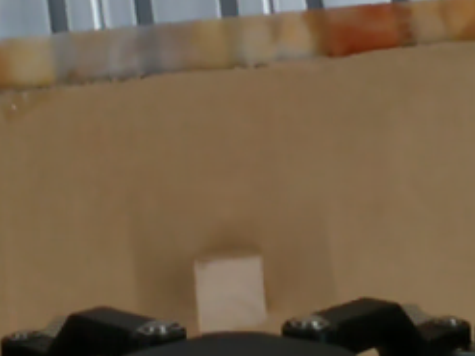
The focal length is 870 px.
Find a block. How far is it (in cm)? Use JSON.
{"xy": [229, 287], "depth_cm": 36.0}
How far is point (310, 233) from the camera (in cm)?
39.0
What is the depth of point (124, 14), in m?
0.403
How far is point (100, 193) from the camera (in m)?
0.391
